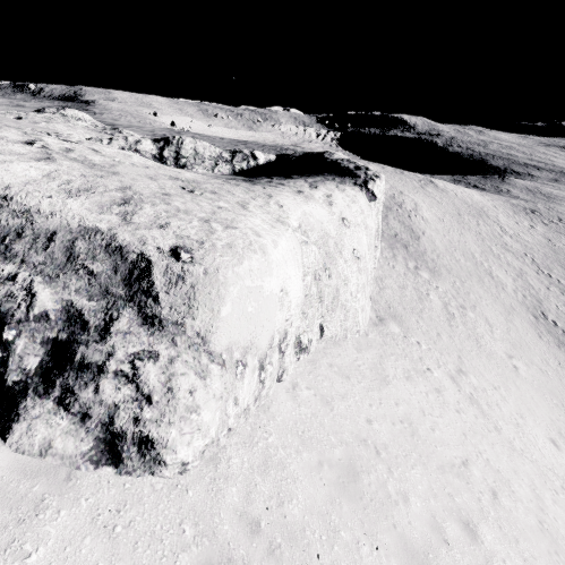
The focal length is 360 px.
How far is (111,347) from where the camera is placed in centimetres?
616

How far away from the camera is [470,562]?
7.51m

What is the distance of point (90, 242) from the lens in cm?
673

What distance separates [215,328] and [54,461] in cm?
304

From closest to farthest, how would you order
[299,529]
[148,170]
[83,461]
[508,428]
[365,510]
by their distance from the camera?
[83,461] → [299,529] → [365,510] → [148,170] → [508,428]

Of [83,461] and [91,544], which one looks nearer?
[91,544]

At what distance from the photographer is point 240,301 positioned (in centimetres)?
743

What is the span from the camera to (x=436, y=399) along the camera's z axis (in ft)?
48.4

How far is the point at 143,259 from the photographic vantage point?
6798 millimetres

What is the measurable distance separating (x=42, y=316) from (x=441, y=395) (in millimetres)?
14711

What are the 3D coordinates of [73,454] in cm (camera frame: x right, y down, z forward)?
(-305, 249, 549)

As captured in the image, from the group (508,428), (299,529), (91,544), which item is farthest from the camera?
(508,428)

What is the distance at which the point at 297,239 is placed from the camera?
11.5 m

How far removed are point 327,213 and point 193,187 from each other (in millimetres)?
6286

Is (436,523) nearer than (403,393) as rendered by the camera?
Yes

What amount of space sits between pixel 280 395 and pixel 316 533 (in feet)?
11.3

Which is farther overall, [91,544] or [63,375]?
[63,375]

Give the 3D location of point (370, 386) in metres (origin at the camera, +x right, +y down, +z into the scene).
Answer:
(3.05, 3.55, 12.66)

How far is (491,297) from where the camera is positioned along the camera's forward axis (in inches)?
1292

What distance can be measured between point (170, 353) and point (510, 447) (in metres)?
14.3

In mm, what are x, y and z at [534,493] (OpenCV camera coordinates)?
(8038, 6657, 11787)

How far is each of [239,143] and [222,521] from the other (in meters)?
61.0

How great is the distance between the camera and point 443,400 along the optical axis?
1505cm
